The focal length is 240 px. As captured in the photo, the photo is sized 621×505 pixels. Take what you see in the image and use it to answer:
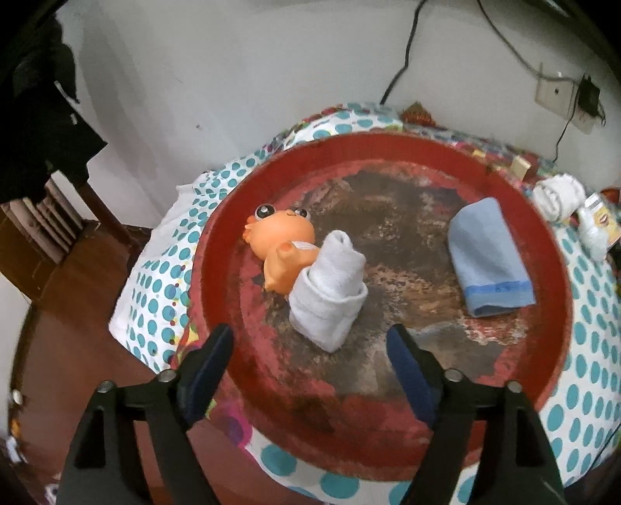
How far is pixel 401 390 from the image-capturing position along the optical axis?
0.442ft

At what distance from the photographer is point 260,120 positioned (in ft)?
1.505

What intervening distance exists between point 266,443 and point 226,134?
2.012ft

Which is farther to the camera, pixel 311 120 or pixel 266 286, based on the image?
pixel 311 120

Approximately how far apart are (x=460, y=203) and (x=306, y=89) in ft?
1.156

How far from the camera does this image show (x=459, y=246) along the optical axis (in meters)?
0.173

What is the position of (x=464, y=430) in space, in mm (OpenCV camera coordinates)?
(43, 47, 44)

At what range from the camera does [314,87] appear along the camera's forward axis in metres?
0.366

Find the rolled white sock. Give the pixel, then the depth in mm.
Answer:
(328,297), 129 mm

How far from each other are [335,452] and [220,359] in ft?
0.243

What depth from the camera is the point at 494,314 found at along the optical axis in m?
0.146

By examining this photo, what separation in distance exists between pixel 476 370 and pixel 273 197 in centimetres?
25.4

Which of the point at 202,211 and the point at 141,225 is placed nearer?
the point at 202,211

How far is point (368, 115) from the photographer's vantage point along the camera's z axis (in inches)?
12.49

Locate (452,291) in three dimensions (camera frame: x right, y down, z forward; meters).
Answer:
(0.117, 0.022, 0.170)

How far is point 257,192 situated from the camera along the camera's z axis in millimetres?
239

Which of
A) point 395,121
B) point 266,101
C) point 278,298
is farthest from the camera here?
point 266,101

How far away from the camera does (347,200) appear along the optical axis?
0.799 ft

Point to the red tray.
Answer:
(543, 241)
